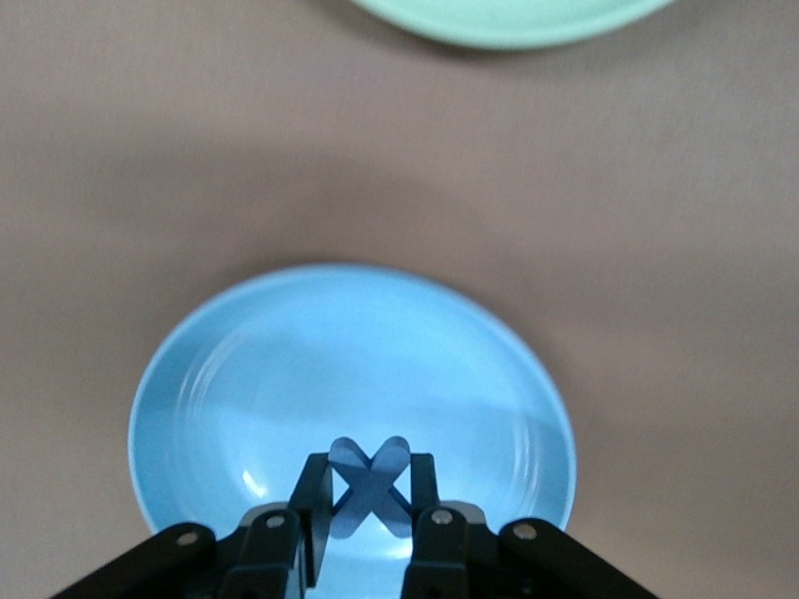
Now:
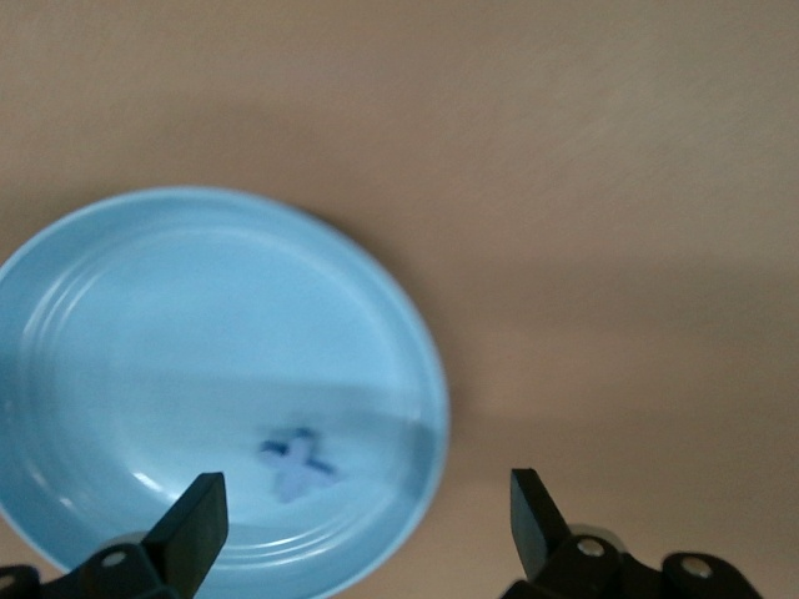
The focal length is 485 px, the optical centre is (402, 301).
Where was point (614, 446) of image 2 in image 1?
[708, 552]
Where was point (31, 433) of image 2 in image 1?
[176, 478]
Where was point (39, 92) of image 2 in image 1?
[222, 180]
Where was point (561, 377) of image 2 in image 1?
[667, 484]
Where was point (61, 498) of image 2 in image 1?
hidden
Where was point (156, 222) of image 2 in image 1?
[317, 313]
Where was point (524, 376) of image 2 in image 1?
[632, 479]
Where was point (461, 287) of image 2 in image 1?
[587, 394]
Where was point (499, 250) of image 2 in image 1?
[631, 365]
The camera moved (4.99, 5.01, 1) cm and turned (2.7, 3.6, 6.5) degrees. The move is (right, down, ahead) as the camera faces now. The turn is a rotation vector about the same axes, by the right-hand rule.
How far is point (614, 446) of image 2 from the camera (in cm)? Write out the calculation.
Same point in image 1: (708, 552)
Lens distortion: small
With the camera's turn undone = (708, 552) rotated by (-2.7, -3.6, -6.5) degrees = (700, 537)
Parallax in y = 537 − 446 = 91 px
Pixels from centre = 537 − 301 = 236 px
Depth = (focal length × move down − pixels from centre × move ahead) / parallax = (485 × 5.01 − 236 × 1) / 91 = (2429.85 − 236) / 91 = 2193.85 / 91 = 24.1 cm
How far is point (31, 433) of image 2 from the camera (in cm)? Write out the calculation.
Same point in image 1: (176, 478)
Lens distortion: small
With the camera's turn undone = (176, 478) rotated by (-2.7, -3.6, -6.5) degrees = (157, 538)
Parallax in x = 157 − 31 = 126 px
Pixels from centre = 157 − 402 = -245 px
Depth = (focal length × move right − pixels from centre × move ahead) / parallax = (485 × 4.99 − (-245) × 1) / 126 = (2420.15 − (-245)) / 126 = 2665.15 / 126 = 21.2 cm
